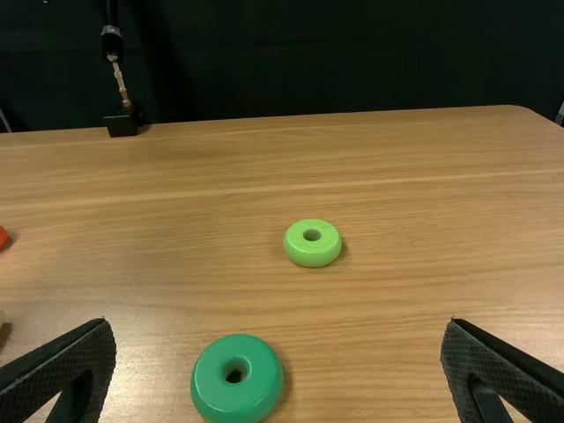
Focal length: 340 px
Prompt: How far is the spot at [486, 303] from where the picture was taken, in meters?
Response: About 0.271 meters.

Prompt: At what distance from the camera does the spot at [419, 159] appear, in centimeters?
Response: About 46.5 centimeters.

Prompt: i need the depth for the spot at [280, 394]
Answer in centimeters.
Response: About 22.0 centimeters.

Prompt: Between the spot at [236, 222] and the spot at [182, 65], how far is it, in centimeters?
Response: About 44.8 centimeters.

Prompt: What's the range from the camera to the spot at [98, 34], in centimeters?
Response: About 63.8 centimeters.

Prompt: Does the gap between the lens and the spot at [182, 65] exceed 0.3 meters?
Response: Yes.

